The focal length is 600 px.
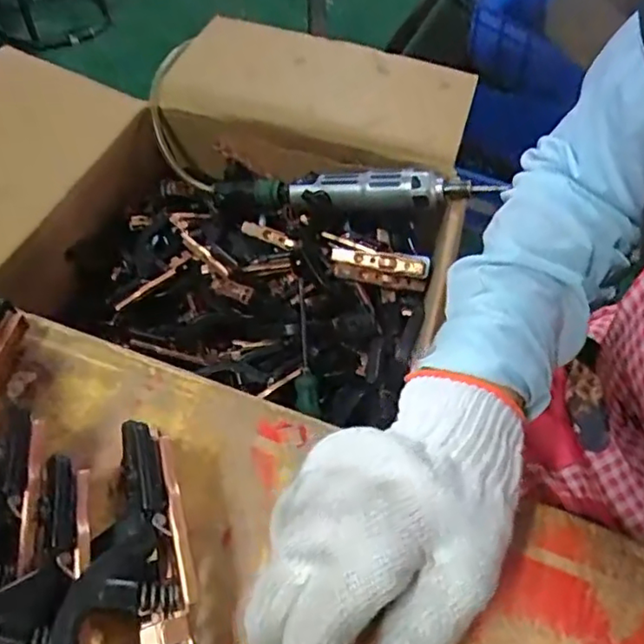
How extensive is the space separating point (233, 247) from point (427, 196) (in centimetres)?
21.3

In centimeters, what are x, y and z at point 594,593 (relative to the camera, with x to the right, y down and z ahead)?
(12.3, 12.3, 27.3)

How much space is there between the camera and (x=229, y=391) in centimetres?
33.2

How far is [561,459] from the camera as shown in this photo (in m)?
0.375

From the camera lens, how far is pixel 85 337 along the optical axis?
34.9 cm

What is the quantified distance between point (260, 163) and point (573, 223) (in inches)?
16.75

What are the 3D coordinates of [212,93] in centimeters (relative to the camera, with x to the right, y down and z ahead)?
(-11.8, -24.6, 64.3)

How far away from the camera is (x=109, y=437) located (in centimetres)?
31.4

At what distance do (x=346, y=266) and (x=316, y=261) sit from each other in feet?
0.155

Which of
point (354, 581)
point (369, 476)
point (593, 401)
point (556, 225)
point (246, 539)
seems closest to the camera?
point (354, 581)

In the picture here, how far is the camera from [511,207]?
1.103 feet

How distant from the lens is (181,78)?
25.38 inches

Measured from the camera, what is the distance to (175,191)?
647 mm

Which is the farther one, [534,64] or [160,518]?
[534,64]

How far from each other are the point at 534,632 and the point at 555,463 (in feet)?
0.424

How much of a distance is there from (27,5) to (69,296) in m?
1.959

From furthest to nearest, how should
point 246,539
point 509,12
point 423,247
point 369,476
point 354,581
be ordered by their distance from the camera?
point 509,12 > point 423,247 > point 246,539 > point 369,476 > point 354,581

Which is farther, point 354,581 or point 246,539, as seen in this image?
point 246,539

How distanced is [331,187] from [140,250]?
216mm

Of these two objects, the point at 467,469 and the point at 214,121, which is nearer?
the point at 467,469

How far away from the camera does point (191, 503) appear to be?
0.293 meters

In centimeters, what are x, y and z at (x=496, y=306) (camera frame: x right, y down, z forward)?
(8.4, -0.7, 28.7)

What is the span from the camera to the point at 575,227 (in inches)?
12.39
